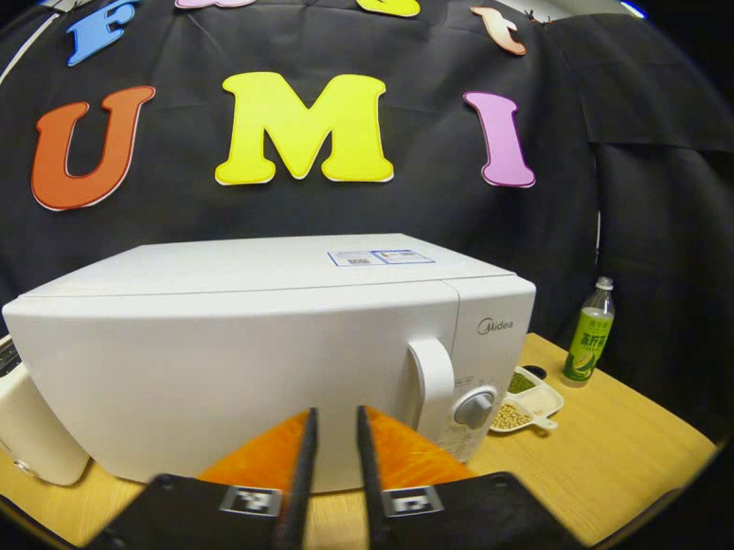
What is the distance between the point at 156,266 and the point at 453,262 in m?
0.249

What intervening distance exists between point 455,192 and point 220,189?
486 millimetres

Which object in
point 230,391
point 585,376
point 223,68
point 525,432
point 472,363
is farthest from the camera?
point 223,68

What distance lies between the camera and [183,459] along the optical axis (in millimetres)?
157

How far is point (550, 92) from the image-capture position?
65.1 cm

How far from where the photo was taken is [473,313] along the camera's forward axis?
176 mm

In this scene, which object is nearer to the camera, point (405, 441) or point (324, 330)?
point (405, 441)

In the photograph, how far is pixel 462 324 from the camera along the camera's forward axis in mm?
176

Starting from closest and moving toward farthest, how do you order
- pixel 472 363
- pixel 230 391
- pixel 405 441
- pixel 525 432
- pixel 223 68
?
pixel 405 441 → pixel 230 391 → pixel 472 363 → pixel 525 432 → pixel 223 68

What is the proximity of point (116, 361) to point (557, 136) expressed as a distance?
1046 mm

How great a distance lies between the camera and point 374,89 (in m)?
0.546

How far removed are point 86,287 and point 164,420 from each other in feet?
0.386

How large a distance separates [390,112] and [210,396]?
65.2 cm

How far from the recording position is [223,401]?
15.3 centimetres

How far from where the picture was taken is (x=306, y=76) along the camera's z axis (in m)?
0.495

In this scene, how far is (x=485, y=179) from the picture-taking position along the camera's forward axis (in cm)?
64.5

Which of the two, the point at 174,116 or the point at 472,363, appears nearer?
the point at 472,363

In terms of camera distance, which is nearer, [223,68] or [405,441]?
[405,441]

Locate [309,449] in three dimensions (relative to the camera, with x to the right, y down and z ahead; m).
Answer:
(-0.021, 0.076, 0.097)

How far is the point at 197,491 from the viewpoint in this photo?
55 mm

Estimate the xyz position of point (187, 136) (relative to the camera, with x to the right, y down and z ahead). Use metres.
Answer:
(-0.329, -0.301, 0.441)

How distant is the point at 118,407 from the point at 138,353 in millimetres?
62

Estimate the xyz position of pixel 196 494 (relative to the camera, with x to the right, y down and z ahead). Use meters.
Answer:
(-0.047, 0.072, 0.054)
